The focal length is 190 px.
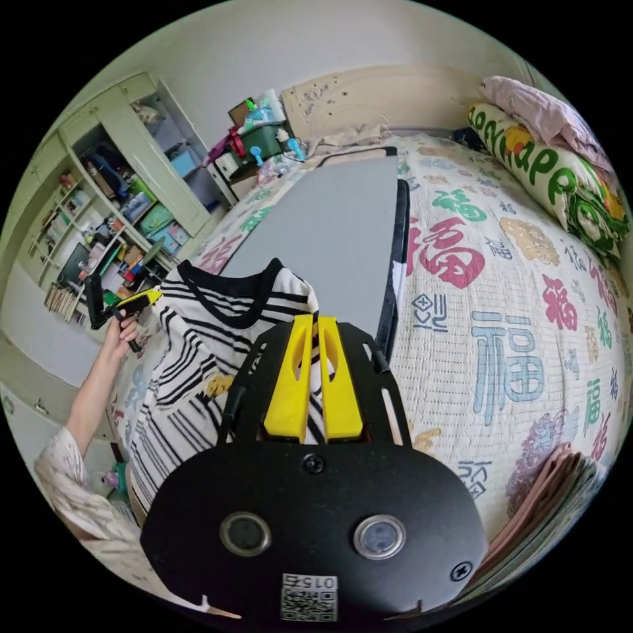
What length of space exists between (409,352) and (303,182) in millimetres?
1030

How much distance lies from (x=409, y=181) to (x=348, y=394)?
2.888 ft

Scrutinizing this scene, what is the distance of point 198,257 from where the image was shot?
0.888 metres

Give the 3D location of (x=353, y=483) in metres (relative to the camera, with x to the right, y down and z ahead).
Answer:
(0.011, 0.046, 0.039)

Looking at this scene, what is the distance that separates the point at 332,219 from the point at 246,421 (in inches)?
24.42

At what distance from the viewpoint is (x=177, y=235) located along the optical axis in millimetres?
2325

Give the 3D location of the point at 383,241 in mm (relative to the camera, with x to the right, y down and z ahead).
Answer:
(180, -197, 435)

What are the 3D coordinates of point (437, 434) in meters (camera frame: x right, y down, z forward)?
(0.196, 0.184, 0.221)

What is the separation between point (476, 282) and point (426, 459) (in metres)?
0.441

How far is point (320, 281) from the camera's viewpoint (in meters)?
0.432

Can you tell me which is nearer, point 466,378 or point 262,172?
point 466,378

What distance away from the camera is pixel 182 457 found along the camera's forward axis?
319 mm

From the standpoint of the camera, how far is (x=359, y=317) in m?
0.354

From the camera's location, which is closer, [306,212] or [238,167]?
[306,212]

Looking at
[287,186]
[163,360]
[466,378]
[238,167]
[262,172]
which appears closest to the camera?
[466,378]

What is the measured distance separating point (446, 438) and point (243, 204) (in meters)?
1.484

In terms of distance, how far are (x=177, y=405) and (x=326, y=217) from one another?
74.1cm

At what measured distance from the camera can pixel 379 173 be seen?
669mm

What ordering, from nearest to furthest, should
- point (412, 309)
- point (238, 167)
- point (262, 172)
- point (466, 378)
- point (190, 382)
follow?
point (466, 378) → point (412, 309) → point (190, 382) → point (262, 172) → point (238, 167)

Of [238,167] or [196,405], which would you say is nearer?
[196,405]

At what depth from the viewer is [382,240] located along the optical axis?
0.439 m

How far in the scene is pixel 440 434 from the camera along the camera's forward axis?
0.219 meters

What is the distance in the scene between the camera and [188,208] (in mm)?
2225
